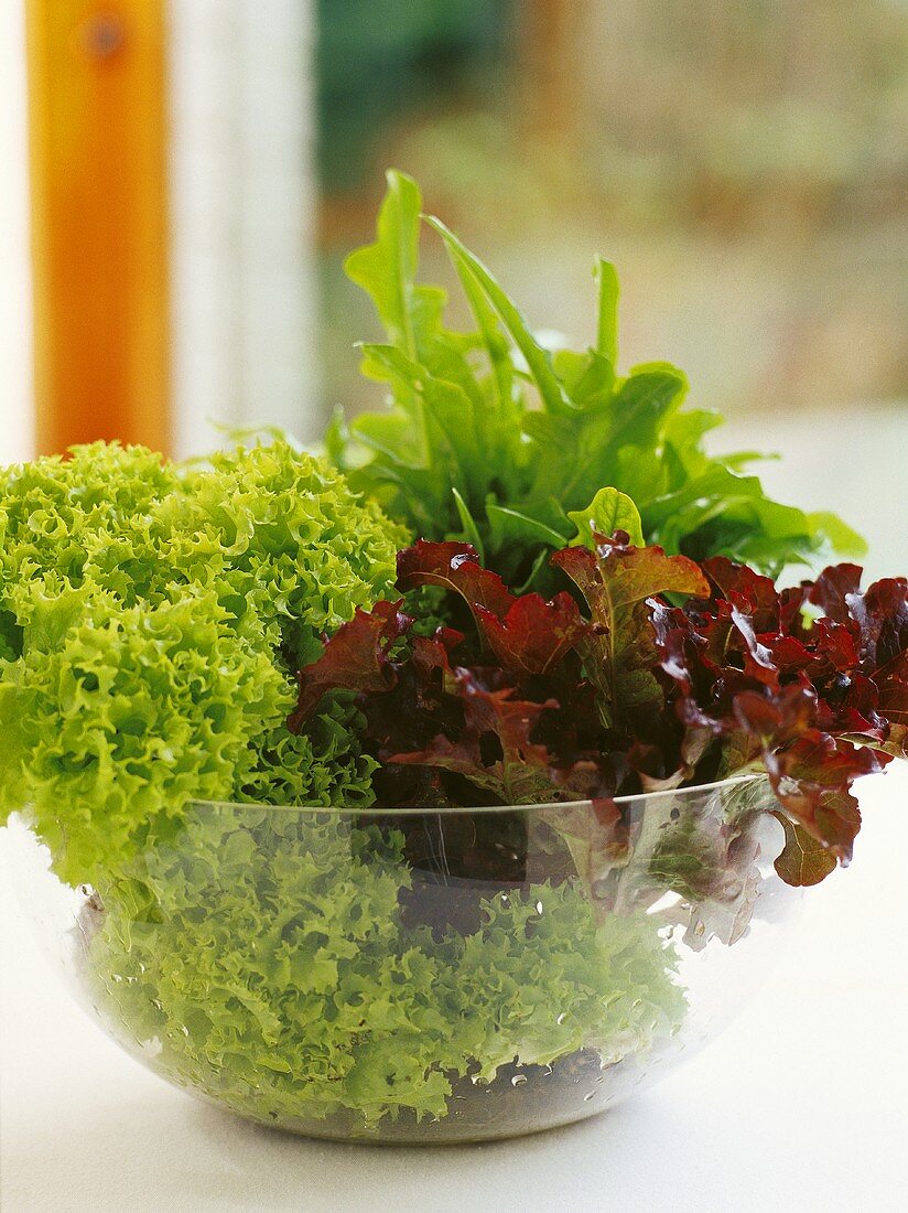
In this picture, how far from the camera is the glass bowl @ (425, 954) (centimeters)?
60.6 centimetres
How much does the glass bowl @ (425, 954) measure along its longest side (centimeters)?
23.5 centimetres
